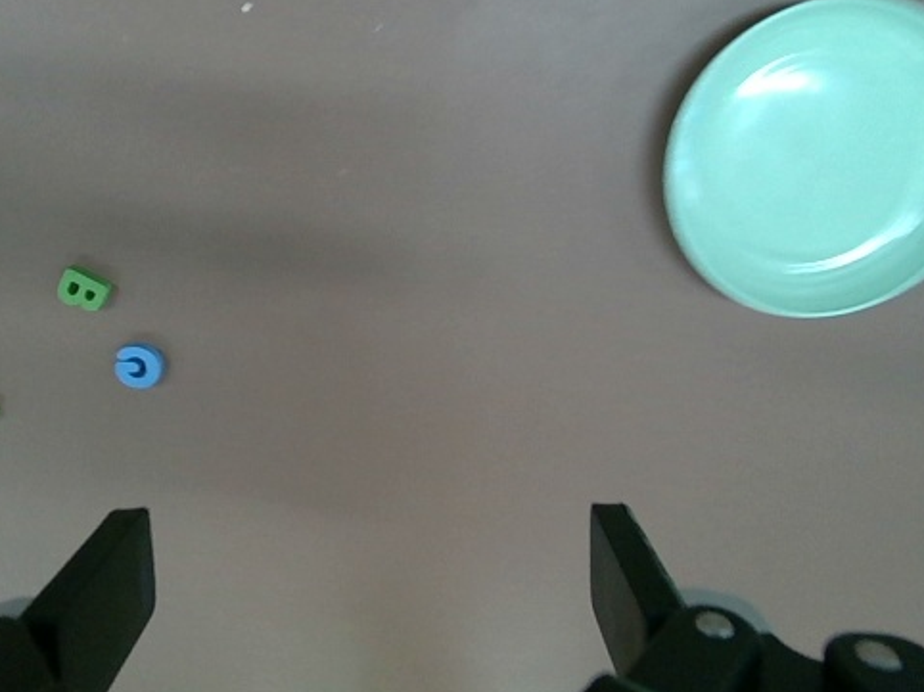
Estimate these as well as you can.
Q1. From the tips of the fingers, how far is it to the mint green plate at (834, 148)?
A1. About 42.7 centimeters

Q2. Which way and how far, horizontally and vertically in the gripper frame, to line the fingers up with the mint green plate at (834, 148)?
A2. 27.6 centimeters to the right / 8.7 centimeters up

